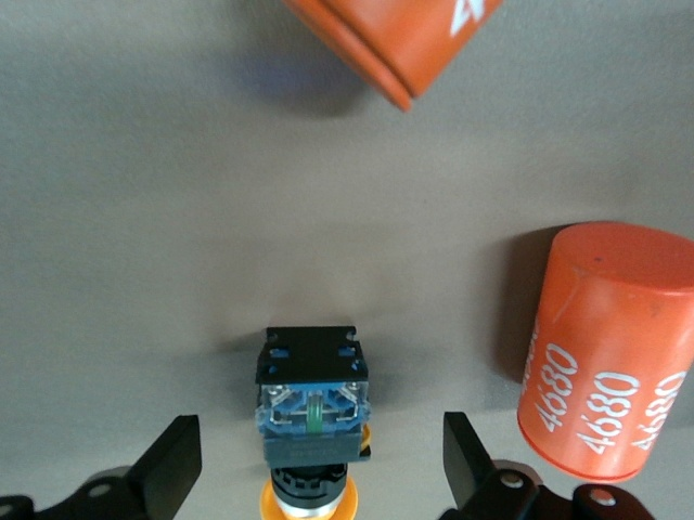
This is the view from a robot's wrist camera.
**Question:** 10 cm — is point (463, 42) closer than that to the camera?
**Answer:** Yes.

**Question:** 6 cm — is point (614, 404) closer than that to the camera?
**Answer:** No.

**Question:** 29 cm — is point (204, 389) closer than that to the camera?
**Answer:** Yes.

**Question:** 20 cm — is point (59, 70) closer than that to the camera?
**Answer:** Yes.

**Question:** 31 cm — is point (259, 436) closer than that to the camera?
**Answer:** Yes.

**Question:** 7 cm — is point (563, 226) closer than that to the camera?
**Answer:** No.

